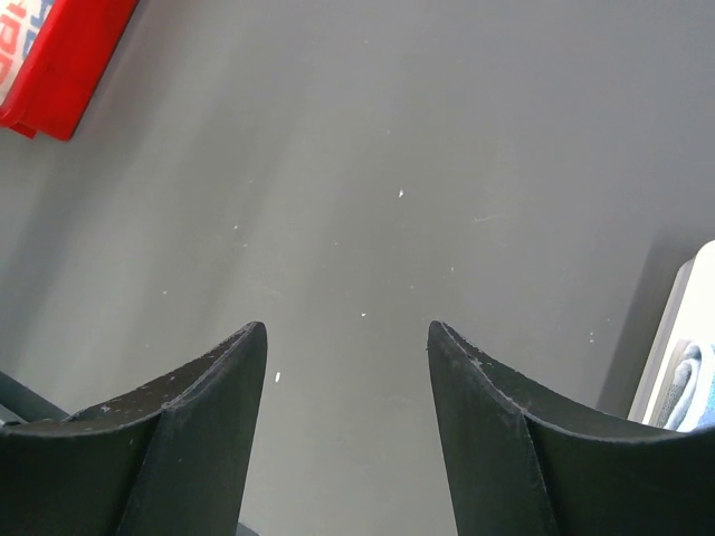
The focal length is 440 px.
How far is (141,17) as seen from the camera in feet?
1.618

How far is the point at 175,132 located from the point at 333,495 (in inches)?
14.74

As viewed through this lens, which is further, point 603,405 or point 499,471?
point 603,405

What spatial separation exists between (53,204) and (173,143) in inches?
6.24

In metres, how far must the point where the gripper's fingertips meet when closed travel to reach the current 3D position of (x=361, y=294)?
0.212

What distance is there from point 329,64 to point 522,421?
0.411 meters

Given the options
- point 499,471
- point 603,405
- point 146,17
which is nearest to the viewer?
point 499,471

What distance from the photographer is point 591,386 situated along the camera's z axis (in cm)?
30.3

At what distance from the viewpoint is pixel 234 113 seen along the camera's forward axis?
0.432 meters

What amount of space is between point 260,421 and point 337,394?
71mm

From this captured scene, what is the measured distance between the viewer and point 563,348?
313 mm

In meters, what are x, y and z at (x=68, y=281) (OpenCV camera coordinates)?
(-0.297, 0.011, 0.446)

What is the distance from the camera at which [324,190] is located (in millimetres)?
389

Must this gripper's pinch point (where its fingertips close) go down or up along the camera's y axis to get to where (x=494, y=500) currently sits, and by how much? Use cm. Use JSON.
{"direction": "down", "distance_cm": 2.3}

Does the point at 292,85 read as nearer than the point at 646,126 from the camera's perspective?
No

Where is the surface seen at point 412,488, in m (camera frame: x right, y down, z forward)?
(0.041, 0.160, 0.320)

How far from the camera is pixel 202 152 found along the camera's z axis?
1.420 ft

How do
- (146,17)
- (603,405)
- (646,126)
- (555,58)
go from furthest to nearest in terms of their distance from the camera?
(146,17) > (555,58) > (646,126) > (603,405)

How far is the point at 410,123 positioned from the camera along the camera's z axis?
1.244 feet

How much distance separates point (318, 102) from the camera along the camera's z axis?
0.408 m

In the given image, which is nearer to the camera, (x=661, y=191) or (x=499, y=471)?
(x=499, y=471)

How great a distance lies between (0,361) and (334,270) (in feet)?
1.221

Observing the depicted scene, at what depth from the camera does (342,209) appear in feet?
1.248

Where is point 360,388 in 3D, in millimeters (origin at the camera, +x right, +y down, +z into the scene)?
(2, 92, 346)

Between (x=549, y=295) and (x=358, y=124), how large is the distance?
21.8 cm

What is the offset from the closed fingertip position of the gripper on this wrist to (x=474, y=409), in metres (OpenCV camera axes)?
(0.029, 0.010, -0.053)

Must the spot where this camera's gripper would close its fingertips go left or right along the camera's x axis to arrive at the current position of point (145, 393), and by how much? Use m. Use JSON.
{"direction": "left", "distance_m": 0.038}
